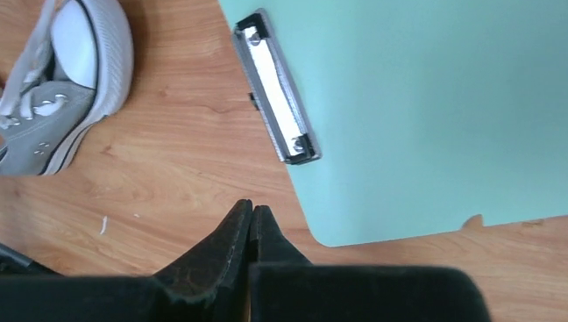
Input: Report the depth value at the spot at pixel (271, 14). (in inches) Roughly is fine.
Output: 9 in
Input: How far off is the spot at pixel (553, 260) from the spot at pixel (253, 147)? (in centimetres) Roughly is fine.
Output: 18 cm
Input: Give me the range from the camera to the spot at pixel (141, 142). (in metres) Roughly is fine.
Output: 0.33 m
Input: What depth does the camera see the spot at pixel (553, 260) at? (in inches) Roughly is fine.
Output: 8 in
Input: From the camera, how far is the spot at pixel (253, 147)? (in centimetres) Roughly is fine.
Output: 27 cm
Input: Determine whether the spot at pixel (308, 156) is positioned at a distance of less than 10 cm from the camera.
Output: No
